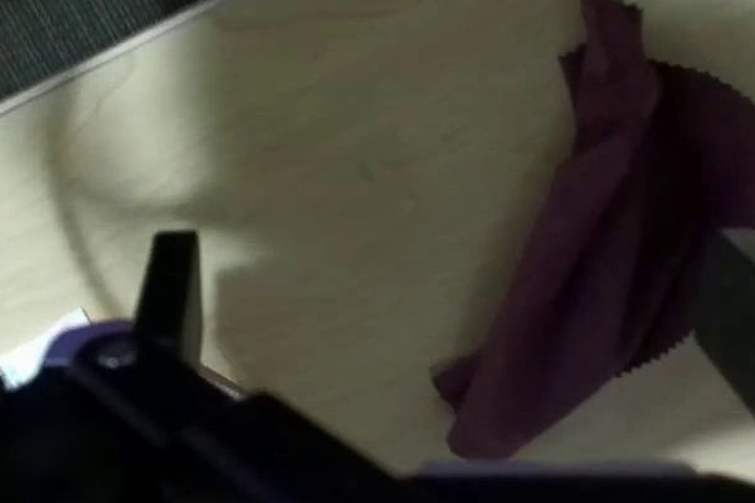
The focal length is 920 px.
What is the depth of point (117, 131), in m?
0.310
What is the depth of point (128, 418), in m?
0.103
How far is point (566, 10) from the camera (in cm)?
29.4
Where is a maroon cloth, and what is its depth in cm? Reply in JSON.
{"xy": [682, 166], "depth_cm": 30.5}
